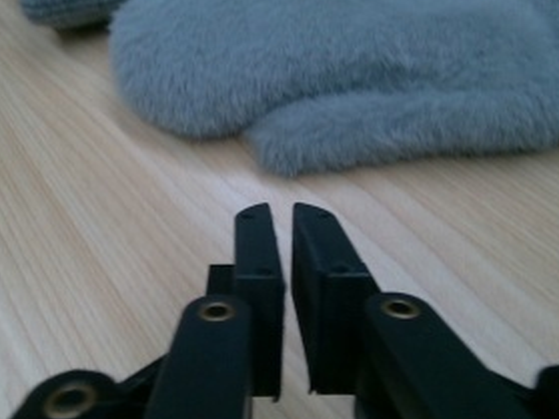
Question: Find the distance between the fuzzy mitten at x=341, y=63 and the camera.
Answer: 16.5 centimeters

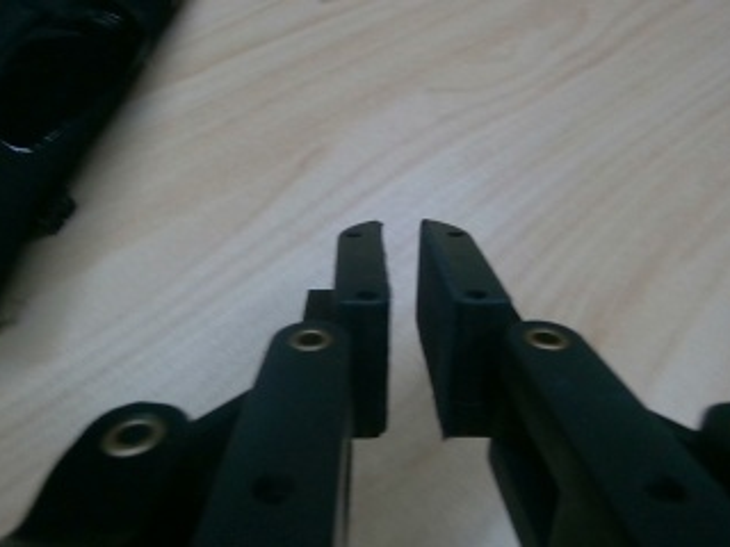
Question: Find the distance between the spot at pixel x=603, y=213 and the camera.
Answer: 15.1 centimeters

